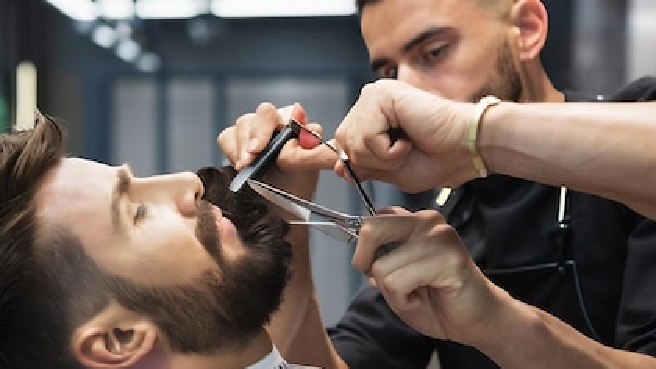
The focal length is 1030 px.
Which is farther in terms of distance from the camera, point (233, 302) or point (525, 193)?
point (525, 193)

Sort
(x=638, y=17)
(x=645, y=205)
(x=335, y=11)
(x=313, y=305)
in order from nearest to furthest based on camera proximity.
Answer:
1. (x=645, y=205)
2. (x=313, y=305)
3. (x=638, y=17)
4. (x=335, y=11)

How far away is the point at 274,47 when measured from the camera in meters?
5.32

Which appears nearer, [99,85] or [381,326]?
[381,326]

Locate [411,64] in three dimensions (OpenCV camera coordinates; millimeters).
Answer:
(143, -205, 1785)

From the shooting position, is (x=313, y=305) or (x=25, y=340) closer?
(x=25, y=340)

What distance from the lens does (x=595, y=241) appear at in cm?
168

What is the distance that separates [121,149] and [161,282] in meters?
4.21

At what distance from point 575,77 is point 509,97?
321cm

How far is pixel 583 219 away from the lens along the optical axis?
1702 mm

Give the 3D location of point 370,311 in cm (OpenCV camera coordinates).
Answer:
(8, 24, 194)

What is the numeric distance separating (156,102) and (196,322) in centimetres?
431

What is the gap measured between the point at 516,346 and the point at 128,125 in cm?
440

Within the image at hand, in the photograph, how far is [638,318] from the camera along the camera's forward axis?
60.8 inches

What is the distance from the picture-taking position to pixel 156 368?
1401 millimetres

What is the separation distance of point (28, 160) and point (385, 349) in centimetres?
79

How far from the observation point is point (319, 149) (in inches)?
56.8

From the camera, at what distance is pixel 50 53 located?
5.95 metres

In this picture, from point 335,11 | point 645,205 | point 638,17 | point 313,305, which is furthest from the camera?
point 335,11

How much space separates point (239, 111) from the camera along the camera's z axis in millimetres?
5372

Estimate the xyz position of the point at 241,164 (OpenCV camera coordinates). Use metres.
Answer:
(-0.12, -0.03, 1.42)

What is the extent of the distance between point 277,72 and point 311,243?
144 inches

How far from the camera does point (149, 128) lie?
18.2ft
